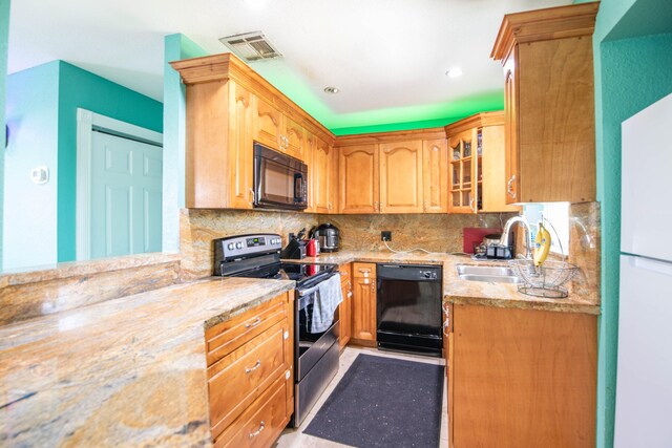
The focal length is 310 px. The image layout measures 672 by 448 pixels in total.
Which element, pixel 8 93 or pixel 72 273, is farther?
pixel 8 93

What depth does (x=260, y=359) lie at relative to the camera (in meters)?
1.50

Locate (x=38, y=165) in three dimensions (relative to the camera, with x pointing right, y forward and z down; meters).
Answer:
(-2.10, 2.15, -0.41)

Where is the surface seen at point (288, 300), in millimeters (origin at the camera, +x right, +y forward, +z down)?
(-278, 1780, 446)

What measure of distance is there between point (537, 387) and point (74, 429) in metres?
1.63

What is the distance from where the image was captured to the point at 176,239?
6.07 feet

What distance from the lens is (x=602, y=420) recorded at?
1260 mm

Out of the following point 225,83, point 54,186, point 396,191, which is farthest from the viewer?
point 396,191

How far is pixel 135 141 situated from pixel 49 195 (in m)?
0.81

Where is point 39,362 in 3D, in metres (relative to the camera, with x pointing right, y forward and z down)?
(-0.75, 0.77, 0.35)

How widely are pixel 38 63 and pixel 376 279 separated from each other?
308 cm

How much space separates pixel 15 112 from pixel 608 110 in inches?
142

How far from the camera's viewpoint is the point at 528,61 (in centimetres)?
145

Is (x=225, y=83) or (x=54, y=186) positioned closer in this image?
(x=225, y=83)

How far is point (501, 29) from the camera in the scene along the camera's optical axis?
148 cm

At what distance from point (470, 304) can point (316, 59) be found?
6.05 feet

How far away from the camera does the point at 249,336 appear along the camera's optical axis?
142 cm

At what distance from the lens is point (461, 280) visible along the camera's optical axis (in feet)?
5.93

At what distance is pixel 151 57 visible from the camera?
82.8 inches

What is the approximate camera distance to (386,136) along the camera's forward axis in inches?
129

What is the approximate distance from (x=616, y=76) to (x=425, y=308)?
81.2 inches

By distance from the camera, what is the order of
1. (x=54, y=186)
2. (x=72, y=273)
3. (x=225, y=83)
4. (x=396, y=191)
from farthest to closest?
(x=396, y=191), (x=54, y=186), (x=225, y=83), (x=72, y=273)

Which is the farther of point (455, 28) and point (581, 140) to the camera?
point (455, 28)
